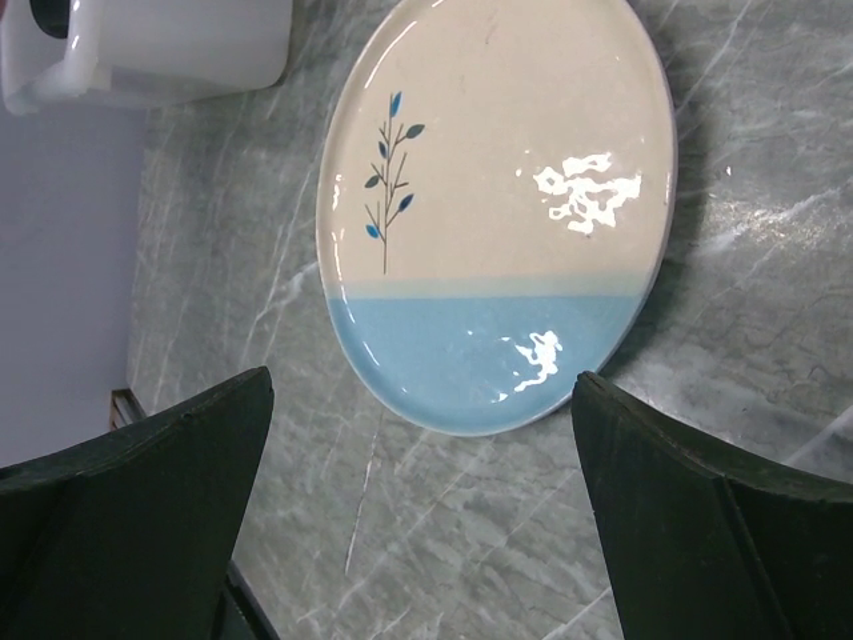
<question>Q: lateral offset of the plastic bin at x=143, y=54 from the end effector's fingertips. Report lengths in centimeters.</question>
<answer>left by 16.0 centimeters</answer>
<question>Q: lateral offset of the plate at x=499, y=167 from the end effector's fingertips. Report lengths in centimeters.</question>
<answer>right by 3.2 centimeters</answer>
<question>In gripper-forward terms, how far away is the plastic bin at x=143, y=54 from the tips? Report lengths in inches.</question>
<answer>approximately 8.4 inches</answer>
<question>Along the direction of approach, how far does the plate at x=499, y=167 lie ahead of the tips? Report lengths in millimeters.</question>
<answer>approximately 117 millimeters</answer>
